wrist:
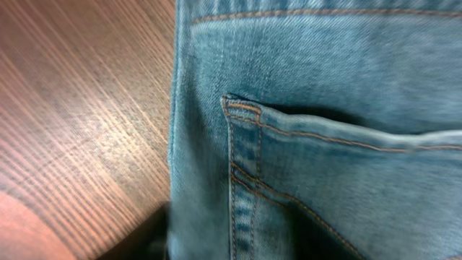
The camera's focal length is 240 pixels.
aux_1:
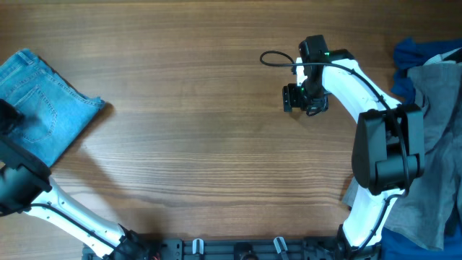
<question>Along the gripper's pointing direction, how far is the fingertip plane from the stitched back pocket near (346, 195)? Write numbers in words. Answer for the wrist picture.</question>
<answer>One inch.</answer>
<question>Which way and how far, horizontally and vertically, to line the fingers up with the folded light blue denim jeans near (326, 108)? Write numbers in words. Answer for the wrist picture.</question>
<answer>Right: two inches, up: one inch.</answer>
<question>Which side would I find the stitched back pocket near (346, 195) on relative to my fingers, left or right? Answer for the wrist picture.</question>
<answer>Right.</answer>
